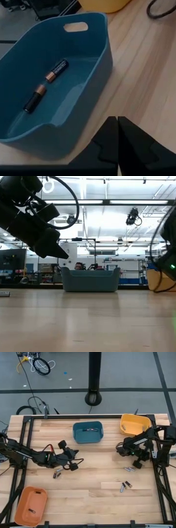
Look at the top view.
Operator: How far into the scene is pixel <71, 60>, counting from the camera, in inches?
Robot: 13.6 inches
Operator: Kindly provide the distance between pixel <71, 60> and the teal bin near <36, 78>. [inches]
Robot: 2.7 inches
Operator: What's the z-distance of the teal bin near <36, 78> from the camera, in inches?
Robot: 12.6 inches
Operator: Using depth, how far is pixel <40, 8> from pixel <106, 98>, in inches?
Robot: 115.7 inches
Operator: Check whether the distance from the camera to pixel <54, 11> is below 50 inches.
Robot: nope
